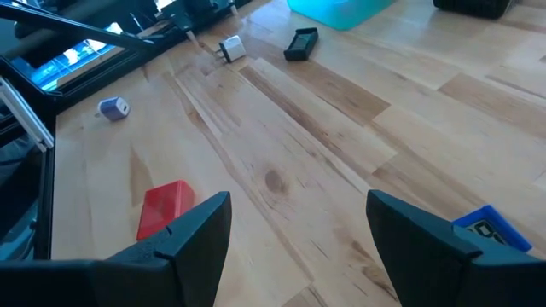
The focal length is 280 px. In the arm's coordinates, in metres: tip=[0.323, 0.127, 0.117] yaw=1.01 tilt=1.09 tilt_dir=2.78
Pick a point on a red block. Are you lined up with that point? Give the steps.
Red block: at (169, 199)
Spot straight below the gripper: (354, 286)
Gap right in the picture ≈ -0.162 m
Gap up in the picture ≈ 0.086 m
Picture right, in the arm's axes = (cos(yaw), sin(yaw)) = (cos(1.01), sin(1.01)) = (0.532, 0.847)
Picture up, in the arm's axes = (-sin(yaw), cos(yaw)) = (-0.847, 0.532)
Move = gap right · picture right + gap up · picture up = -0.162 · (0.532, 0.847) + 0.086 · (-0.847, 0.532) = (-0.159, -0.091) m
New position = tip + move = (0.323, 0.127) + (-0.159, -0.091) = (0.164, 0.036) m
Distance to move = √((-0.159)² + (-0.091)²) = 0.183 m
Lined up (within 0.02 m)? 0.183 ≥ 0.02, so no
